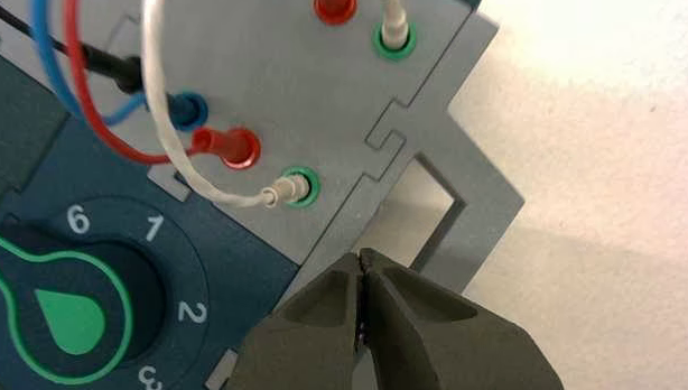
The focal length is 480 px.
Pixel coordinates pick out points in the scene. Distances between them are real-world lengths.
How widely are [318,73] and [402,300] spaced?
8.5cm

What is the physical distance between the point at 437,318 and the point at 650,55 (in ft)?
0.665

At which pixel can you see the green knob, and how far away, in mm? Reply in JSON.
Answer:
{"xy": [66, 307], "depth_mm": 144}

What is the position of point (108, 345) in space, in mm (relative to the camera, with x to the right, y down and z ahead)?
(-72, 46, 144)

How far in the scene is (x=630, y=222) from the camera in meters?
0.228

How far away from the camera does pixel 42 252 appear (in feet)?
0.483

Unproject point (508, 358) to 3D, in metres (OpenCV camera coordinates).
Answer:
(0.026, 0.026, 0.076)

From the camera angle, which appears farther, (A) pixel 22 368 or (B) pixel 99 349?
(A) pixel 22 368

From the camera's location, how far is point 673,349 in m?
0.228

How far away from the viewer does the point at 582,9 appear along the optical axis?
226 mm

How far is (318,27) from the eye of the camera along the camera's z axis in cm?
15.3

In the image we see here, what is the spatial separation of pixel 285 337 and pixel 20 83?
0.150 metres

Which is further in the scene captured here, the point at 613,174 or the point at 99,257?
the point at 613,174

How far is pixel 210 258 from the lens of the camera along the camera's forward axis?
16.0 cm

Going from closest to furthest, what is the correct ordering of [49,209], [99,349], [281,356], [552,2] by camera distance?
[281,356]
[99,349]
[49,209]
[552,2]

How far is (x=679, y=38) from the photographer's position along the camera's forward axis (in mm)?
222

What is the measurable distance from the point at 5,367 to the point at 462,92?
0.222 metres

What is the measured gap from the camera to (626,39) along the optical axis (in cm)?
22.4
